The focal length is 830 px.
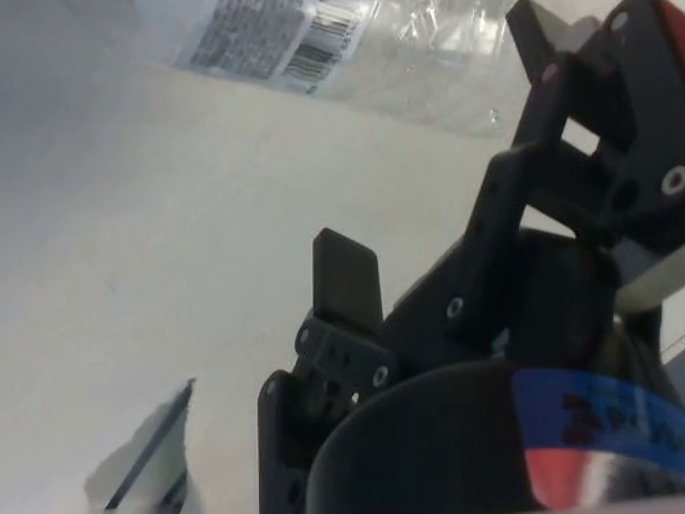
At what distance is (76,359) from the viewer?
43.1 centimetres

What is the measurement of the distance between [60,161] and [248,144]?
76mm

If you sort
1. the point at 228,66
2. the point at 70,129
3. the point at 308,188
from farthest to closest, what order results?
the point at 308,188
the point at 70,129
the point at 228,66

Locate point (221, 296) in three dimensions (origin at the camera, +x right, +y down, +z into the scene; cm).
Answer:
(-6.3, 2.1, 43.0)

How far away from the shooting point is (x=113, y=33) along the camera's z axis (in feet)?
0.953

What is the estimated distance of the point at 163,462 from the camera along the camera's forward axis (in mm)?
551

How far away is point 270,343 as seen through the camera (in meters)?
0.481

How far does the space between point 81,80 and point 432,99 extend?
0.127 m

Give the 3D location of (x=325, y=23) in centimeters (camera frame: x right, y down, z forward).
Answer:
(-0.5, -6.6, 23.4)

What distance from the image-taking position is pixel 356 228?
0.422 metres

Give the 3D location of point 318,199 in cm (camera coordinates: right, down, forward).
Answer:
(-1.1, -2.7, 39.5)

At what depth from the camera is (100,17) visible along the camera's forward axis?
28.4 cm

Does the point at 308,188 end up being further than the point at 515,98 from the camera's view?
Yes

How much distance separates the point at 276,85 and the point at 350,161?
13.3 centimetres

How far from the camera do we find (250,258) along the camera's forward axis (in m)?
0.413

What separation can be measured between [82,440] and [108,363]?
7.9cm

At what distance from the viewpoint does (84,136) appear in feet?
1.053

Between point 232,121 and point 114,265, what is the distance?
0.313 feet

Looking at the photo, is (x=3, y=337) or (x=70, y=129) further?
(x=3, y=337)

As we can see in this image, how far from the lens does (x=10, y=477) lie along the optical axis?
0.498 meters

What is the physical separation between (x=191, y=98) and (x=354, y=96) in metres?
0.087

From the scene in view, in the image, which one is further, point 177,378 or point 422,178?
point 177,378

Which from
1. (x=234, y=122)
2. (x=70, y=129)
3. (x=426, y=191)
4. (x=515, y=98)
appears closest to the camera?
(x=515, y=98)
